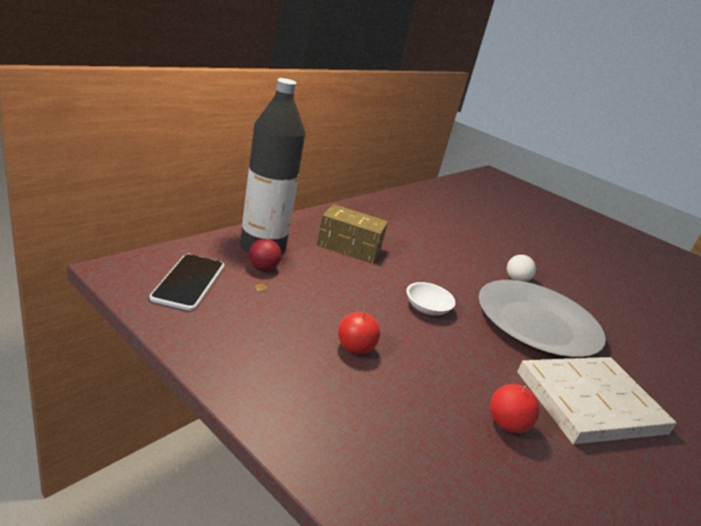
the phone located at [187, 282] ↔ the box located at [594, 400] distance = 644 mm.
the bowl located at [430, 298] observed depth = 983 mm.
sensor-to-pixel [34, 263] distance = 1005 mm.
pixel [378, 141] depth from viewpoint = 1620 mm.
